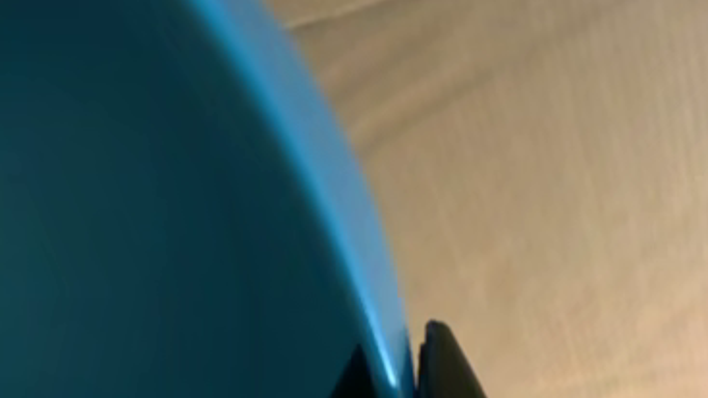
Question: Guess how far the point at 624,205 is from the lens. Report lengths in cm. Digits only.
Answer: 34.7

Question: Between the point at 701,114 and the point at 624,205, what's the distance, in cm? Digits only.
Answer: 6.5

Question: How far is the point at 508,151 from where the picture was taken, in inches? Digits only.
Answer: 13.3

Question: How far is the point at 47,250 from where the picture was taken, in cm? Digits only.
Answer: 14.1

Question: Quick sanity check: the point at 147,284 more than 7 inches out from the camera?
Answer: No.

